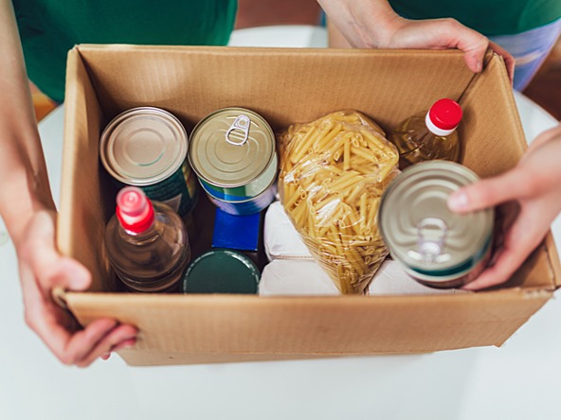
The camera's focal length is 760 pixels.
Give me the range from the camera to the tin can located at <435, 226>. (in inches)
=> 23 in.
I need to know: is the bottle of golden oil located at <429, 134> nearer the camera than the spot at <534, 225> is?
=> nope
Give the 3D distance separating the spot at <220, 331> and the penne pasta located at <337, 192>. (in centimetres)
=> Around 18 cm.
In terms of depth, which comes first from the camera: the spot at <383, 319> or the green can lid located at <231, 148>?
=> The spot at <383, 319>, it seems.
